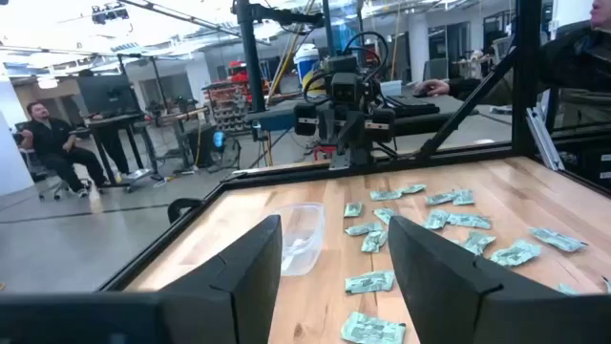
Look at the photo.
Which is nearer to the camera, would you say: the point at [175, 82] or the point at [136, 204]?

the point at [136, 204]

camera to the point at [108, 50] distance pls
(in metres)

3.64 meters

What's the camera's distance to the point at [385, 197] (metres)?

0.47 meters

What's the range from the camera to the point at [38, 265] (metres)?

2.12 meters

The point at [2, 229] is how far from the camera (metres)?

2.82 meters

